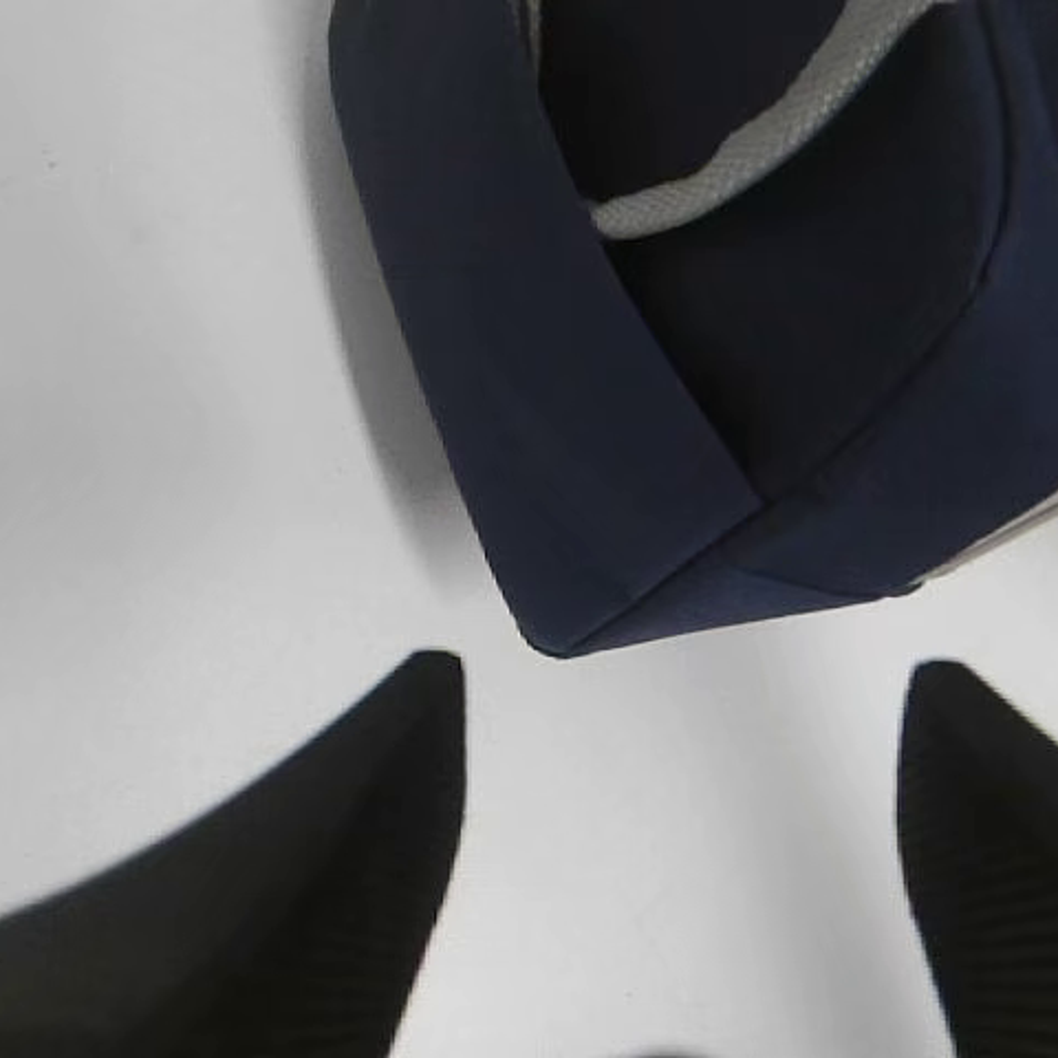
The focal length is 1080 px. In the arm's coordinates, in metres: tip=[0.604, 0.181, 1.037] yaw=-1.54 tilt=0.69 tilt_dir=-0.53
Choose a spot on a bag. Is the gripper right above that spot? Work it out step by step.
Bag: at (810, 355)
Spot straight below the gripper: (363, 734)
Gap right in the image ≈ 0.051 m
Gap up in the image ≈ 0.074 m
Image right, in the arm's axes = (cos(yaw), sin(yaw)) = (cos(-1.54), sin(-1.54)) = (0.031, -1.000)
Image up, in the arm's axes = (-sin(yaw), cos(yaw)) = (1.000, 0.031)
Move = gap right × image right + gap up × image up = 0.051 × (0.031, -1.000) + 0.074 × (1.000, 0.031) = (0.076, -0.049) m
Goal = tip + move = (0.604, 0.181) + (0.076, -0.049) = (0.680, 0.132) m
Distance to move = √(0.076² + (-0.049)²) = 0.090 m
Lined up (within 0.02 m)? 0.090 ≥ 0.02, so no
